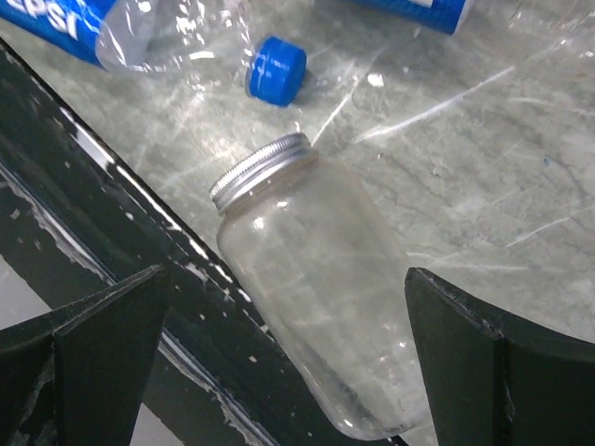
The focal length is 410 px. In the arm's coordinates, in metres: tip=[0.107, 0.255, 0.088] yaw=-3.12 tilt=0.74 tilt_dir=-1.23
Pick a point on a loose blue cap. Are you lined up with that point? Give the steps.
Loose blue cap: pixel (276, 69)
Spot straight below the gripper: (333, 233)
Error right in the picture ≈ -0.021 m
Error up in the picture ≈ 0.080 m
Picture right, in the arm's axes = (cos(yaw), sin(yaw)) = (cos(-3.12), sin(-3.12)) = (-1.000, -0.022)
Picture up, in the arm's axes = (-sin(yaw), cos(yaw)) = (0.022, -1.000)
Move = error right * picture right + error up * picture up = -0.021 * (-1.000, -0.022) + 0.080 * (0.022, -1.000) = (0.023, -0.080) m
Target = tip + move = (0.107, 0.255) + (0.023, -0.080) = (0.130, 0.175) m
Distance to move = sqrt(0.023^2 + (-0.080)^2) = 0.083 m
Lined up (within 0.02 m)? 0.083 >= 0.02, so no
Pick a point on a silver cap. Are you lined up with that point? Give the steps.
Silver cap: pixel (263, 171)
Spot straight below the gripper: (333, 233)
Error right in the picture ≈ -0.016 m
Error up in the picture ≈ 0.036 m
Picture right, in the arm's axes = (cos(yaw), sin(yaw)) = (cos(-3.12), sin(-3.12)) = (-1.000, -0.022)
Picture up, in the arm's axes = (-sin(yaw), cos(yaw)) = (0.022, -1.000)
Move = error right * picture right + error up * picture up = -0.016 * (-1.000, -0.022) + 0.036 * (0.022, -1.000) = (0.017, -0.036) m
Target = tip + move = (0.107, 0.255) + (0.017, -0.036) = (0.124, 0.219) m
Distance to move = sqrt(0.017^2 + (-0.036)^2) = 0.040 m
Lined up (within 0.02 m)? 0.040 >= 0.02, so no
